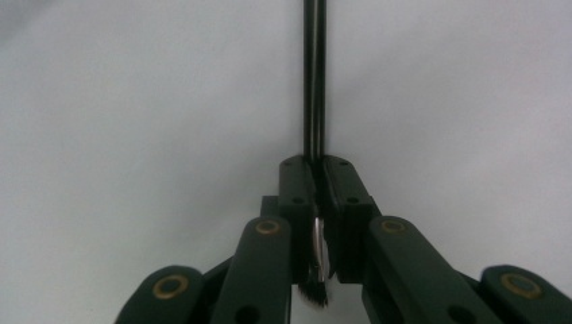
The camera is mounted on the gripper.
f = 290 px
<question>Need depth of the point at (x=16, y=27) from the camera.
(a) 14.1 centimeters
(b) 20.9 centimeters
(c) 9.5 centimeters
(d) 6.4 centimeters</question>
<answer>c</answer>
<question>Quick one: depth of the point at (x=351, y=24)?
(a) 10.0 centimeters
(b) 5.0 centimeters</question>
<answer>a</answer>
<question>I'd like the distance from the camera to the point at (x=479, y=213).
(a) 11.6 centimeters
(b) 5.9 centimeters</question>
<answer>a</answer>
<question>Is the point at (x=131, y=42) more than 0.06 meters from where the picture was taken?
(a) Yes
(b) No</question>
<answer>a</answer>
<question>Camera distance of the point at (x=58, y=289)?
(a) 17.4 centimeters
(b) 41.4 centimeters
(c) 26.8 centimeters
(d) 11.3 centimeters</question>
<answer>d</answer>
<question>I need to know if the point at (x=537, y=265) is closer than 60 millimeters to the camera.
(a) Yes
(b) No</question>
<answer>b</answer>
